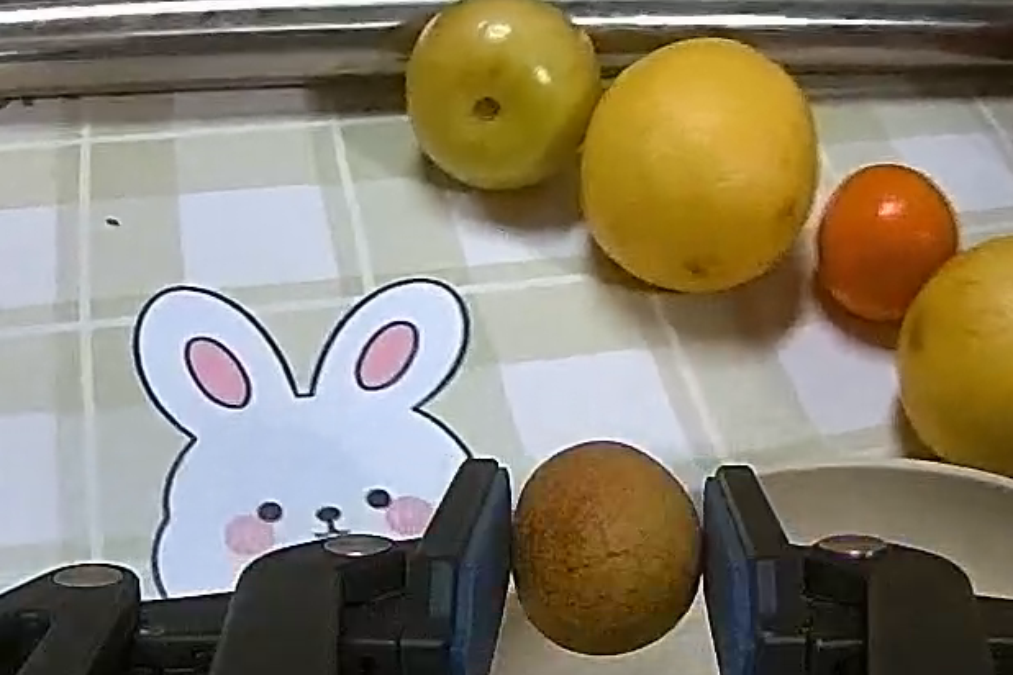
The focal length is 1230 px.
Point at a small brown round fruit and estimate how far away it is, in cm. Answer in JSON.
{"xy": [604, 572], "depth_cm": 14.3}
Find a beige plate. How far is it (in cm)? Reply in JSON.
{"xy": [953, 515], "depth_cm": 22.8}
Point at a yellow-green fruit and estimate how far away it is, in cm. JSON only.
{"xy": [502, 89], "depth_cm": 28.0}
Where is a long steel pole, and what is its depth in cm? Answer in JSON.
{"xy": [133, 45], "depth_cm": 29.5}
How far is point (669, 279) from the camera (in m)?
0.27
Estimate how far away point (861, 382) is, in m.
0.28
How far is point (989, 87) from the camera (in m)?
0.38
